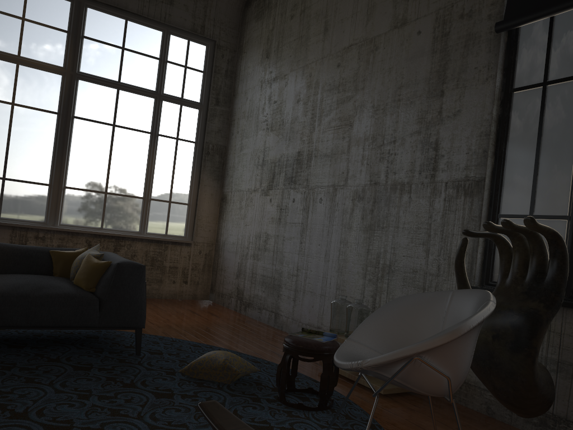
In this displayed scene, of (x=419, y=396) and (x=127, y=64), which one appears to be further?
(x=127, y=64)

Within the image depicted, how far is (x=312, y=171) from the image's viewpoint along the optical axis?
20.4 feet

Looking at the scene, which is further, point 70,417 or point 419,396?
point 419,396

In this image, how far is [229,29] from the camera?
8410 mm

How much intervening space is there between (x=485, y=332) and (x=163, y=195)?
234 inches

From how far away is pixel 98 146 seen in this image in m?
7.45

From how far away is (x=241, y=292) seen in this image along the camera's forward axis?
7.48 meters

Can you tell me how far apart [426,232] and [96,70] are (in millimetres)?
5537

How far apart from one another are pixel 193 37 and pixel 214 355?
594 centimetres

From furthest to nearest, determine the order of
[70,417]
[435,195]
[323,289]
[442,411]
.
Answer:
[323,289] > [435,195] > [442,411] > [70,417]

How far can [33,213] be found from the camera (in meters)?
7.02

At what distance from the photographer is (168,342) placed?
16.5ft

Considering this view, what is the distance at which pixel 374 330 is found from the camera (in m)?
3.00

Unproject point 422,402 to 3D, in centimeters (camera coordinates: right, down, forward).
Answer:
(110, 138, 401)

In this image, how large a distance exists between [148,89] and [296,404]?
5936mm

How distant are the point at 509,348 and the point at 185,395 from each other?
2.19m

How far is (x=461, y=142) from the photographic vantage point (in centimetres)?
433

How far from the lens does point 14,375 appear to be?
139 inches

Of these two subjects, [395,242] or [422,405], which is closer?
[422,405]

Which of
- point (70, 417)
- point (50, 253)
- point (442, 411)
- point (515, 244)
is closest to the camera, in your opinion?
point (70, 417)

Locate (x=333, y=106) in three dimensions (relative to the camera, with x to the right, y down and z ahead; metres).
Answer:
(0.56, -1.50, 5.99)

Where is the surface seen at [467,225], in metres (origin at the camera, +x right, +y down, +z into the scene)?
(1.53, -0.04, 4.19)

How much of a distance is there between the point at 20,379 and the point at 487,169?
12.8ft
